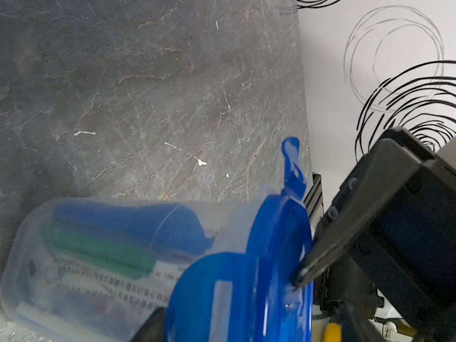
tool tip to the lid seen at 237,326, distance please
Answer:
0.4 inches
